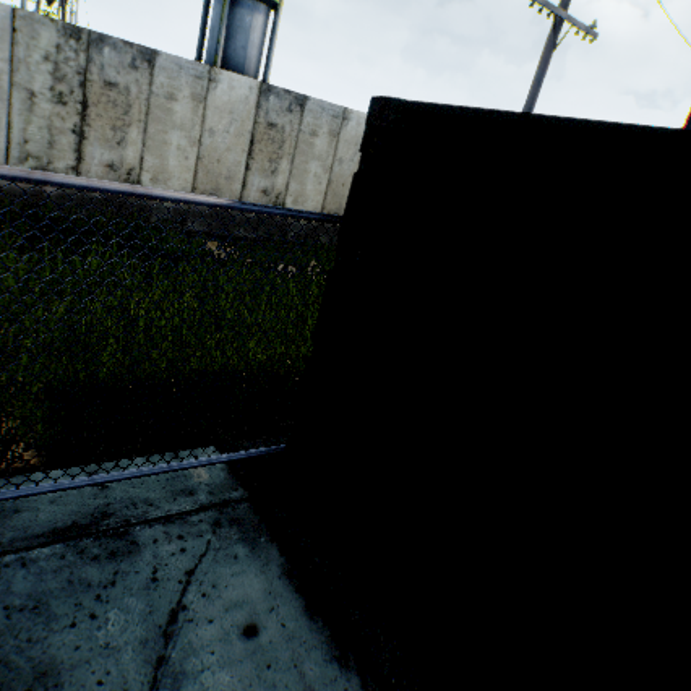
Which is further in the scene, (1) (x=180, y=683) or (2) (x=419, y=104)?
(2) (x=419, y=104)

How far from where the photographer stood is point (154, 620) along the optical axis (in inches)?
115

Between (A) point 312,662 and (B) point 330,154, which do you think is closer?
(A) point 312,662

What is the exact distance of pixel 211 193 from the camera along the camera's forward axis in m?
11.8

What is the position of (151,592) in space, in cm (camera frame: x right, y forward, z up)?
(-115, 305, -143)

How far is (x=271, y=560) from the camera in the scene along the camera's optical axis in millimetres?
3536

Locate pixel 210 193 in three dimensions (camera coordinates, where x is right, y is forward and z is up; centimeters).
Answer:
(-323, 1177, 360)

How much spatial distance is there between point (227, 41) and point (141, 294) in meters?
25.8

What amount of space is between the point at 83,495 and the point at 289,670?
1.81 metres

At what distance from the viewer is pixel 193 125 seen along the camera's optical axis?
35.7 feet

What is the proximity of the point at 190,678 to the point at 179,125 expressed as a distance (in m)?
10.7

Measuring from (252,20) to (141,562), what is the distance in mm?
30838

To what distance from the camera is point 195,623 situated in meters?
2.96

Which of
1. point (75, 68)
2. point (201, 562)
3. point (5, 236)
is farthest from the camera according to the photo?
point (75, 68)

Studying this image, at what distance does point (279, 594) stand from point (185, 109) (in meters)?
10.3

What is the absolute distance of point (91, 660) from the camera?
262 centimetres

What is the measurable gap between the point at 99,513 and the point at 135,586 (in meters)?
0.66

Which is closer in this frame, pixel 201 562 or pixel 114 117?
pixel 201 562

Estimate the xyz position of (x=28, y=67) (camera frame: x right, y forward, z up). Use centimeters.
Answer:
(-578, 870, 506)

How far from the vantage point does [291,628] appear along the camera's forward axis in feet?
10.2

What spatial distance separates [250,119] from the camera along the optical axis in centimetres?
1155

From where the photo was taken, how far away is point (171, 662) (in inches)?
108

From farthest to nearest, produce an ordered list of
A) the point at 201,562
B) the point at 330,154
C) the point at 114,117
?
the point at 330,154, the point at 114,117, the point at 201,562
